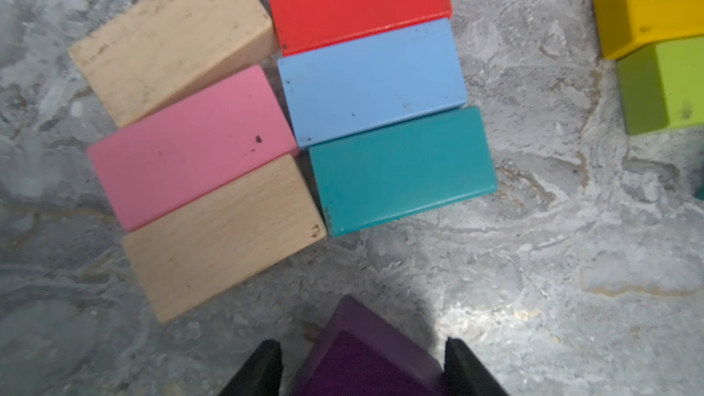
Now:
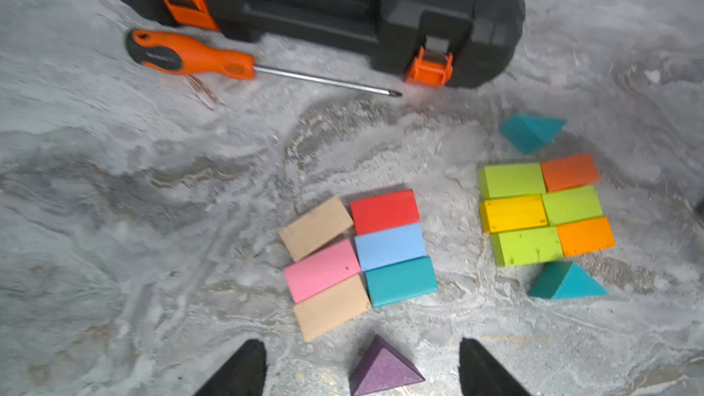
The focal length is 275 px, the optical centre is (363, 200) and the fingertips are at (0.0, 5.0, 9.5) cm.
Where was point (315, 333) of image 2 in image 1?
[184, 300]
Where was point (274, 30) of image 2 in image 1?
out of view
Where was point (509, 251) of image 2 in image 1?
[681, 88]
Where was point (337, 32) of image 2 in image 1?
out of view
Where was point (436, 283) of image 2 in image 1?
[492, 175]
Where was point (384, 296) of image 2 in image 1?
[361, 210]
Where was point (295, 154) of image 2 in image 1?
out of view
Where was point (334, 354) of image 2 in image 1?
[252, 339]
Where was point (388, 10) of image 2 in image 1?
out of view
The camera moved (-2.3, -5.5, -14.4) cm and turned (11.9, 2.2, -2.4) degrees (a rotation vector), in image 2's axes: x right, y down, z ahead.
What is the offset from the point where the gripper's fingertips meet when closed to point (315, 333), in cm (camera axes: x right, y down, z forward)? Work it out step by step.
Same point in image 1: (184, 300)
Lens distortion: small
Corrected for the turn = (184, 300) rotated by (-11.9, -2.2, 2.4) degrees = (143, 366)
Disparity in x = 143 − 315 = -172 px
Pixels from centre = 143 − 363 = -220 px
Depth = (focal length × move right − pixels from centre × move ahead) ÷ disparity = (275 × (-2.3) − (-220) × (-14.4)) ÷ (-172) = (-632.5 − 3168) ÷ (-172) = -3800.5 ÷ (-172) = 22.1 cm
Right of the camera ≈ -3.9 cm
Down from the camera ≈ 10.0 cm
Offset = (right, down, depth) − fingertips = (-3.9, 10.0, 22.1) − (0.0, 5.0, 9.5) = (-3.9, 5.0, 12.6) cm
If I closed now, would that point be between the fingertips? no
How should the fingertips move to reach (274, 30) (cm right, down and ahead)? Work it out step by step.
Same point in image 1: out of view, so can't triangulate
Depth ≈ 25.3 cm
Right of the camera ≈ -8.2 cm
Down from the camera ≈ -14.7 cm
Offset = (right, down, depth) − fingertips = (-8.2, -14.7, 25.3) − (0.0, 5.0, 9.5) = (-8.2, -19.7, 15.8) cm
If I closed now, would that point be between the fingertips? no
